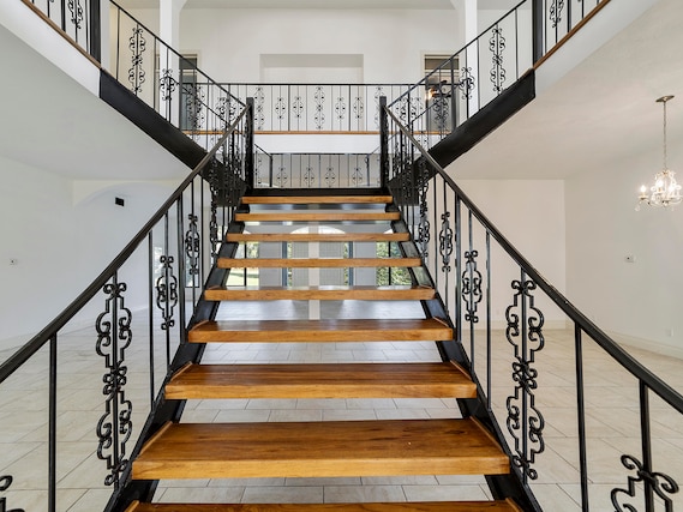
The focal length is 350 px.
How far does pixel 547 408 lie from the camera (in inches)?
119

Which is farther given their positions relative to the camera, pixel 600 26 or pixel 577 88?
pixel 577 88

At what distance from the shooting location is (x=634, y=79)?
2.90 metres

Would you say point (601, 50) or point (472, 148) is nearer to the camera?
point (601, 50)

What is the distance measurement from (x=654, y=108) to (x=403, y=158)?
235cm

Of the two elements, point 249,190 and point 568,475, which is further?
point 249,190

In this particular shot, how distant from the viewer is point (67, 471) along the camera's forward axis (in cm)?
200

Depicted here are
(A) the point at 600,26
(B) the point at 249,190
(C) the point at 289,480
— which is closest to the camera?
(C) the point at 289,480

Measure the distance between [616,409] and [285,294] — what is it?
9.57 ft

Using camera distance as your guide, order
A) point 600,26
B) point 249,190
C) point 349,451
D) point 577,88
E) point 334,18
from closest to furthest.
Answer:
point 349,451 < point 600,26 < point 577,88 < point 249,190 < point 334,18

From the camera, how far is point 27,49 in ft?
7.01

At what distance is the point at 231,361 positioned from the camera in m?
4.24

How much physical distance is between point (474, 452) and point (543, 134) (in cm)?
385

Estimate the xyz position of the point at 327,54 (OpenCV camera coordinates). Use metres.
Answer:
(-0.35, -4.61, 8.08)

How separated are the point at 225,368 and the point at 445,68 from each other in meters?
8.80

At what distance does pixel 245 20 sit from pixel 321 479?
908cm

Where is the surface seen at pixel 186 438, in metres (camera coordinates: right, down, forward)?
(-0.66, 0.78, 1.48)

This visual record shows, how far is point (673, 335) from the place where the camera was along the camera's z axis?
4.58m

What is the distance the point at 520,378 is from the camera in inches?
58.1

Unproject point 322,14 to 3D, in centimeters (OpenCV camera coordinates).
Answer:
(-45, -547, 800)

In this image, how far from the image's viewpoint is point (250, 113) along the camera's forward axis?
473 centimetres

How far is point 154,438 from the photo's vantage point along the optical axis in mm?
1462

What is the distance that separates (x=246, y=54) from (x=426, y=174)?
22.8ft
